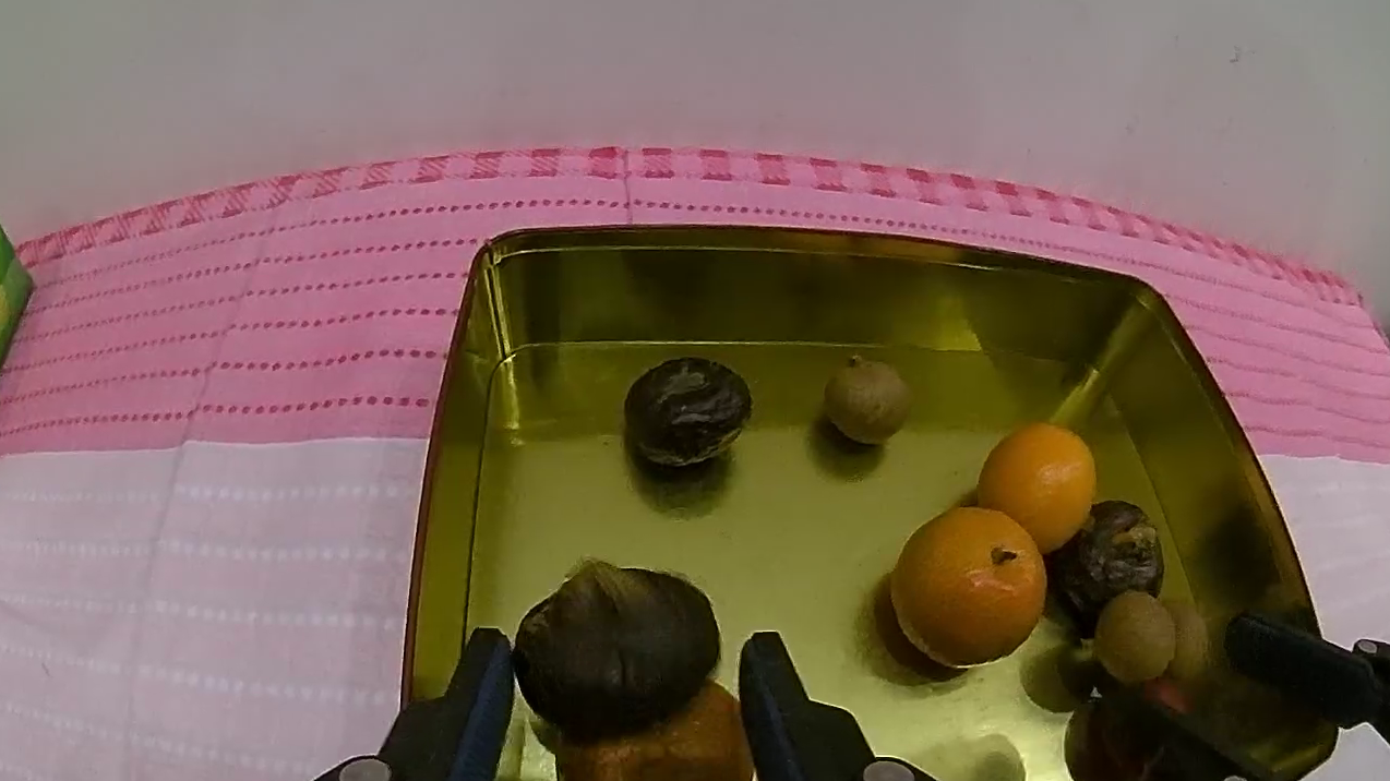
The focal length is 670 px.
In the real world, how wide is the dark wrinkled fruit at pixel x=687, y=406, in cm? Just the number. 3.4
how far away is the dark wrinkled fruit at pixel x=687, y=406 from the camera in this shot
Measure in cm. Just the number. 17.6
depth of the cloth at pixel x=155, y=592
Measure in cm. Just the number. 16.4
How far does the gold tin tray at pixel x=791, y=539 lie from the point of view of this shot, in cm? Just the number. 18.1
